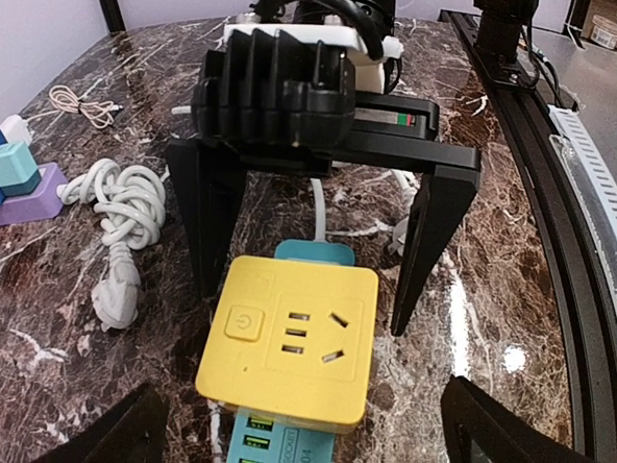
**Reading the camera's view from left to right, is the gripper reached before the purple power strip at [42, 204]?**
no

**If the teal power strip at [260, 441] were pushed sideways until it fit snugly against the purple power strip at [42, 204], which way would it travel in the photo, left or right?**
left

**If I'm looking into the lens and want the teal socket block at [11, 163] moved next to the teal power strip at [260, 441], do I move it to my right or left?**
left

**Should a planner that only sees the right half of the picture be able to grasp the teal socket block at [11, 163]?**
no

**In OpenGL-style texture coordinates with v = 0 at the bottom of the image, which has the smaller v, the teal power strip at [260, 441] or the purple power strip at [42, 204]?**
the teal power strip

